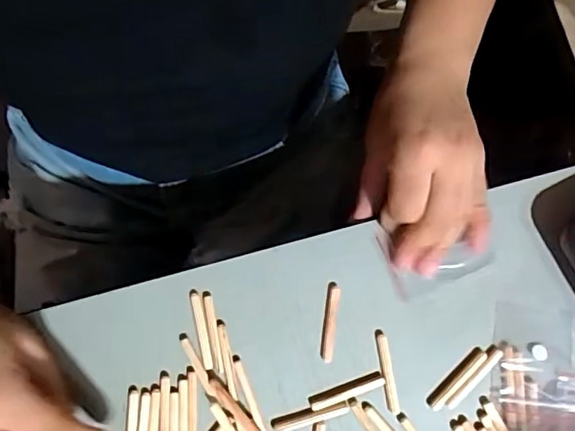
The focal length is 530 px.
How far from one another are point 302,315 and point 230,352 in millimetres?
54

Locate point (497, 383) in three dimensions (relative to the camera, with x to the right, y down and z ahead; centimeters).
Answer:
(13.4, 10.8, 34.5)

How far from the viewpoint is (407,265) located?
1.153ft

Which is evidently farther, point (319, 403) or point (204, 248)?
point (204, 248)

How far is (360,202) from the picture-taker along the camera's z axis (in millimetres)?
363

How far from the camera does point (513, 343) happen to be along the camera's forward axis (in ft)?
1.15

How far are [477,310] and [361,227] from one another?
9.4 cm

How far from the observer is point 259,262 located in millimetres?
354

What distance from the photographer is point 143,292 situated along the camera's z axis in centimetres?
35.5

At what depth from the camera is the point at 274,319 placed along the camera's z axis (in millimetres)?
351

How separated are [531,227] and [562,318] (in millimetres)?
62

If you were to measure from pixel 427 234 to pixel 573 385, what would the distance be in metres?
0.14

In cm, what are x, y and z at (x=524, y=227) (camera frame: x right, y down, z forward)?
(16.0, 0.9, 36.5)

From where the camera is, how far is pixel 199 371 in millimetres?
338

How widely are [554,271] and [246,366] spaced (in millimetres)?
214

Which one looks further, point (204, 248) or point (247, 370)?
point (204, 248)

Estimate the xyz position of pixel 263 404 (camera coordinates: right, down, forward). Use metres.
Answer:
(-0.016, 0.122, 0.339)

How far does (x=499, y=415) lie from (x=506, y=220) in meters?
0.13

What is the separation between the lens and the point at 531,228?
14.35 inches

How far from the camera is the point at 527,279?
0.36 meters
